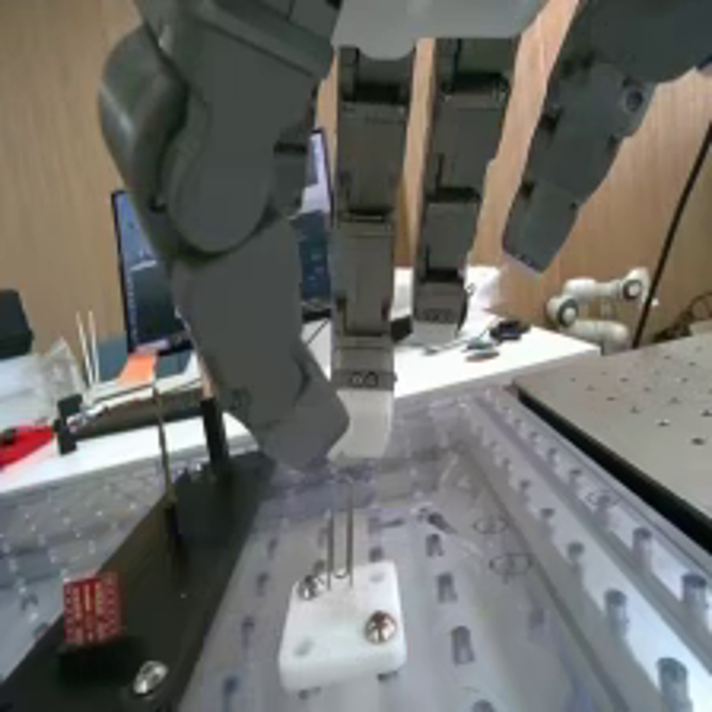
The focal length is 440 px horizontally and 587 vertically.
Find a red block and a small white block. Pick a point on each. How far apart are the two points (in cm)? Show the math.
Red block: pixel (90, 608), depth: about 15.0 cm
Small white block: pixel (341, 634), depth: about 13.7 cm
Offset across the image: about 8.8 cm
Depth offset = 15.0 - 13.7 = 1.3 cm
Total distance = sqrt(offset across the image^2 + depth offset^2) = sqrt(8.8^2 + 1.3^2) = 8.9 cm
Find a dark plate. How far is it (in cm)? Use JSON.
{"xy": [198, 557], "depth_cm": 19.8}
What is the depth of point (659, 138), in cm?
257.3
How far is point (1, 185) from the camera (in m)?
2.64
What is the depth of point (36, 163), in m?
2.63
